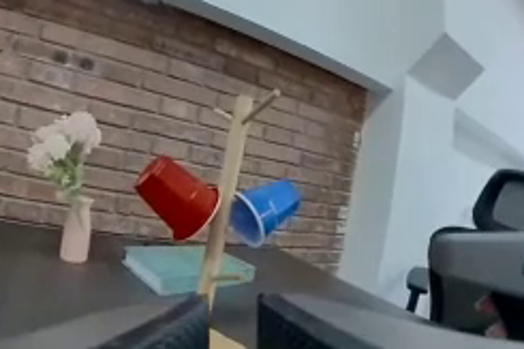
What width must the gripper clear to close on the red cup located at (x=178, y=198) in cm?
5.5
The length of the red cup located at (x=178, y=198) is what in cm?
8.7
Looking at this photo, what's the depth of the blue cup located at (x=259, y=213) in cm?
36.8
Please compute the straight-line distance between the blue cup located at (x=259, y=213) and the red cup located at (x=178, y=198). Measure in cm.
10.1
